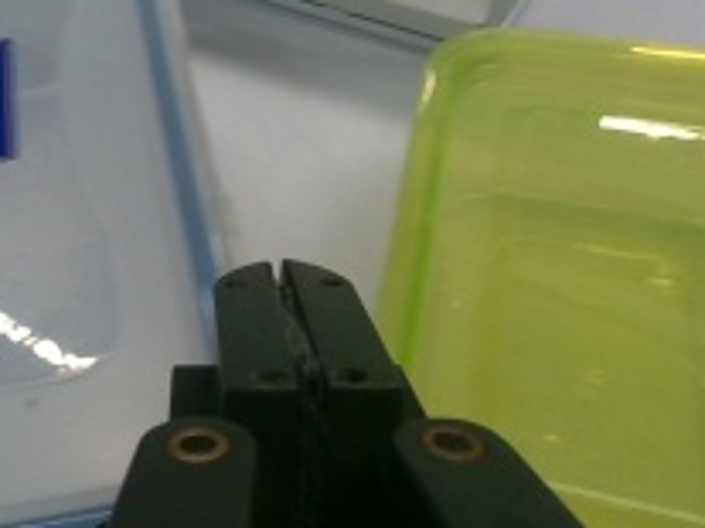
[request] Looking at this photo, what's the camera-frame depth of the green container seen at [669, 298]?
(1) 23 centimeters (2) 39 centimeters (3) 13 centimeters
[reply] 1
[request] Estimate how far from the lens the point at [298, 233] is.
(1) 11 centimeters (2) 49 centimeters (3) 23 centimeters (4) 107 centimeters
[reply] 3
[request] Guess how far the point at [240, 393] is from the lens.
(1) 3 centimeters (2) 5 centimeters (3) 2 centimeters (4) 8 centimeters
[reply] 4
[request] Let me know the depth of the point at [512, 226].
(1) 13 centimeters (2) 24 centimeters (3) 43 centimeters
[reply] 2
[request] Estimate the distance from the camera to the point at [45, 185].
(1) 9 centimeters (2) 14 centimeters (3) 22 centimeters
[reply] 2
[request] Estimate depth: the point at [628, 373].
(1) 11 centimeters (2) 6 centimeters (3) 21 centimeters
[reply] 3
